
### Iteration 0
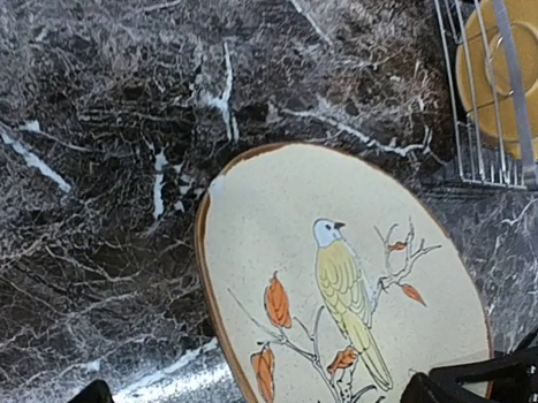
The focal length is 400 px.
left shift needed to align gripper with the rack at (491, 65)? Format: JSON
{"estimate": false}

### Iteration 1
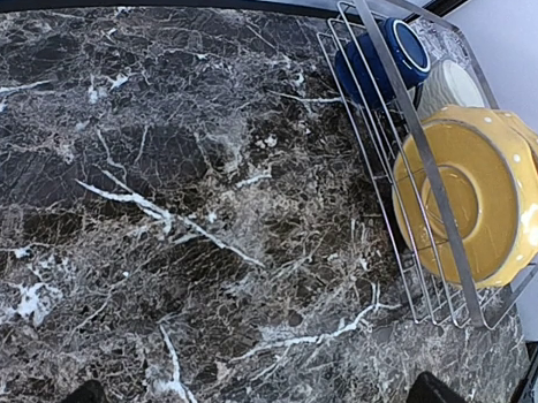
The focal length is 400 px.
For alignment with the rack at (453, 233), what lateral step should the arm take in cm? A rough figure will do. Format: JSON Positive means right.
{"right_cm": 18}
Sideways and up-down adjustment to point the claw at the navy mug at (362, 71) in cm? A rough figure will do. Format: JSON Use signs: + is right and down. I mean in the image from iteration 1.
{"right_cm": 12, "down_cm": -4}

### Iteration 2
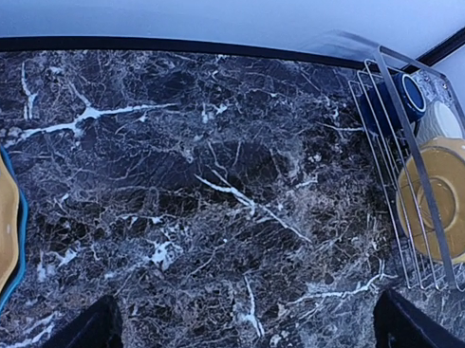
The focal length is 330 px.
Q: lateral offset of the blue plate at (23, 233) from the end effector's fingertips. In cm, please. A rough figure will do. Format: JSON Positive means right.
{"right_cm": -17}

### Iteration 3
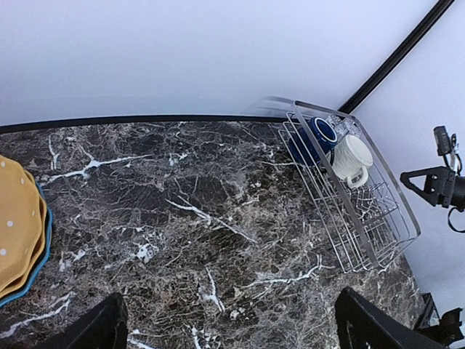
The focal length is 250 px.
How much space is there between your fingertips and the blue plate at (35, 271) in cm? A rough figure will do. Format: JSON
{"estimate_cm": 24}

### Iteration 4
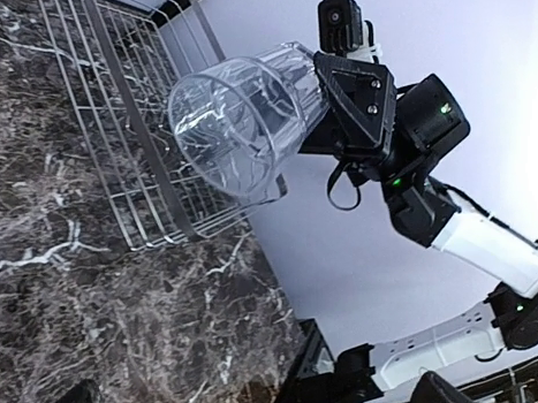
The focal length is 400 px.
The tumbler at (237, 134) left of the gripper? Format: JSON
{"estimate": true}
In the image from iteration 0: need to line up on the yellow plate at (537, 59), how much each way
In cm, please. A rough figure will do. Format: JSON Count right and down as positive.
{"right_cm": 27, "down_cm": -8}
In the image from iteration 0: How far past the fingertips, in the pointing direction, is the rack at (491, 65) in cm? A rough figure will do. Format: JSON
{"estimate_cm": 31}
